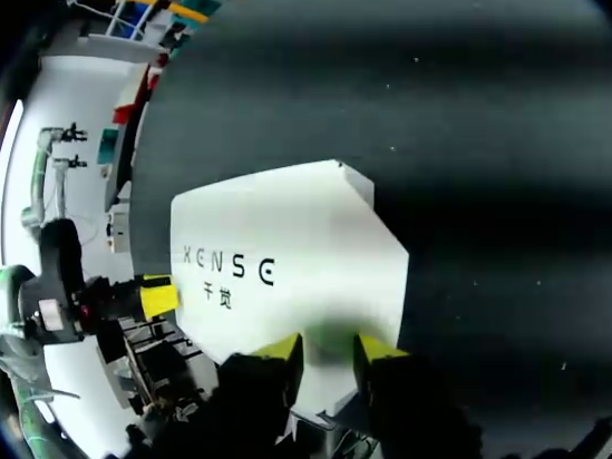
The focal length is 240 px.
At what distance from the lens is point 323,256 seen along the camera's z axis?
4.48 inches

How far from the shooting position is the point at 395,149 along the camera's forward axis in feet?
0.42

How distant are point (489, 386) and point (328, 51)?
0.28 meters

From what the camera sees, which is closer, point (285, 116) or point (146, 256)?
point (285, 116)

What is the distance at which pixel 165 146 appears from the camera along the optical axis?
0.37 m

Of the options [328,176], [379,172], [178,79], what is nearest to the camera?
[328,176]

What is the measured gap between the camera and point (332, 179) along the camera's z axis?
113 mm

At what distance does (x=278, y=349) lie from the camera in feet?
0.28

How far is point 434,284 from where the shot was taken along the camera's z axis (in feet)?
0.38

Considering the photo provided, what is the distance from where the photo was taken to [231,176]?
226 millimetres

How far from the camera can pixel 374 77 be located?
13.6 cm

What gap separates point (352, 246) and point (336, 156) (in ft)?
0.24

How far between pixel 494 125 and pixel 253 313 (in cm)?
18.8

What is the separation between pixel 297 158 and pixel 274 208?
2.41 inches

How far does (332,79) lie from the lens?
0.16 metres

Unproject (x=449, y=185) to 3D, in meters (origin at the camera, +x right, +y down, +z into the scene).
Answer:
(0.079, -0.026, 0.110)

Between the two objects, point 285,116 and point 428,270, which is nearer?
point 428,270

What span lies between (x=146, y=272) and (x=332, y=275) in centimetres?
51.3

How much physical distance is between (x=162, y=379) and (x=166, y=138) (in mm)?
2919

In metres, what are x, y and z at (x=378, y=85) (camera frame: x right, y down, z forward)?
(0.047, -0.101, 0.134)

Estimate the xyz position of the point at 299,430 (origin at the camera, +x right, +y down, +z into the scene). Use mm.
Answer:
(-50, 843, 716)

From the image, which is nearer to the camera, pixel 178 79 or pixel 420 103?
pixel 420 103

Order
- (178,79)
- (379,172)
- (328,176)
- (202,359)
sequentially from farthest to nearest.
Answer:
(202,359), (178,79), (379,172), (328,176)
